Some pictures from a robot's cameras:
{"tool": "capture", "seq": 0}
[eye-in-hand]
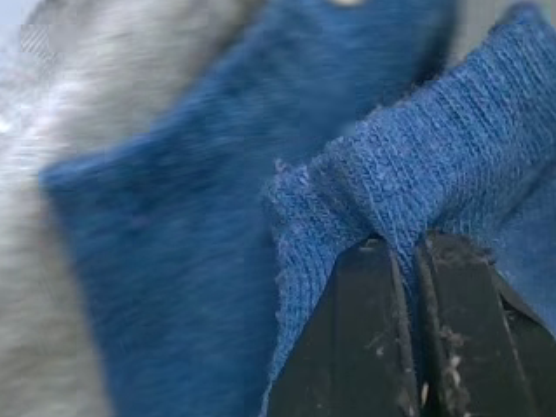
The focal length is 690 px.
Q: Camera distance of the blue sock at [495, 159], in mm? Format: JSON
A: {"estimate_mm": 106}
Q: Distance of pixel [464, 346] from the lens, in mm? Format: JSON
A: {"estimate_mm": 71}
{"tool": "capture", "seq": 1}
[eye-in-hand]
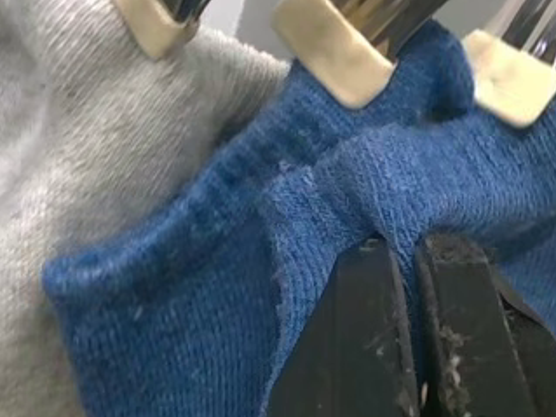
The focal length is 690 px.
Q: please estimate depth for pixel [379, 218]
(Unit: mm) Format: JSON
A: {"estimate_mm": 97}
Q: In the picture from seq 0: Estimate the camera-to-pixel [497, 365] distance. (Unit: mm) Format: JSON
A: {"estimate_mm": 67}
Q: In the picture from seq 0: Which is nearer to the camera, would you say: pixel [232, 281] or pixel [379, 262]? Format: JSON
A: {"estimate": "pixel [379, 262]"}
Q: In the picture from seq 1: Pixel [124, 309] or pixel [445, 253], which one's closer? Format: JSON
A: {"estimate": "pixel [445, 253]"}
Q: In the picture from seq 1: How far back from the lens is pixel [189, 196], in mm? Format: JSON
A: {"estimate_mm": 122}
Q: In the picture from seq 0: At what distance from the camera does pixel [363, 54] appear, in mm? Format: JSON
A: {"estimate_mm": 117}
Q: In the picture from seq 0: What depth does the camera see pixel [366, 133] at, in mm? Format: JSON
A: {"estimate_mm": 102}
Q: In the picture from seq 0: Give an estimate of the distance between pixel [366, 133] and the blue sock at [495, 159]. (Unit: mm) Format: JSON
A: {"estimate_mm": 22}
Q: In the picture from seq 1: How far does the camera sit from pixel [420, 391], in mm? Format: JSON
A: {"estimate_mm": 74}
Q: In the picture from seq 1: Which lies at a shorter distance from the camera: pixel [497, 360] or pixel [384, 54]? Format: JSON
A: {"estimate": "pixel [497, 360]"}
